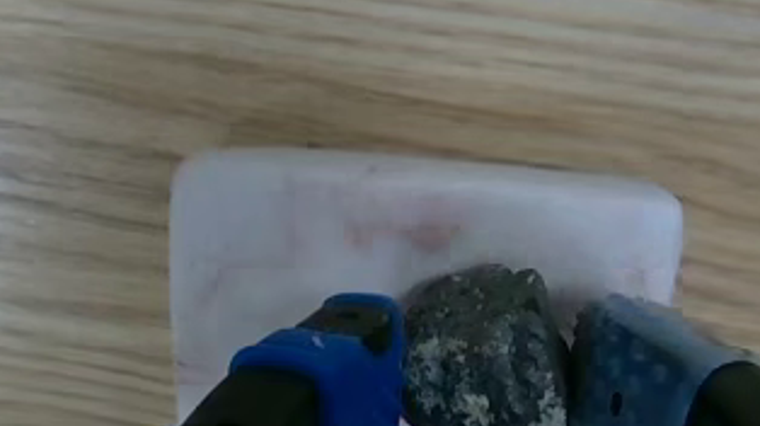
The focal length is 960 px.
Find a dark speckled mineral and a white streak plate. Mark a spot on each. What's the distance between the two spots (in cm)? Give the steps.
Dark speckled mineral: at (487, 364), depth ≈ 12.7 cm
White streak plate: at (325, 226), depth ≈ 12.1 cm
Gap across the image ≈ 2.8 cm
Depth gap = 12.7 - 12.1 = 0.6 cm
Straight-line distance = sqrt(gap across the image^2 + depth gap^2) = sqrt(2.8^2 + 0.6^2) = 2.9 cm
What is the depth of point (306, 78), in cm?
12.1
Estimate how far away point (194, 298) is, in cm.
12.6
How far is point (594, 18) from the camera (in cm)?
11.5
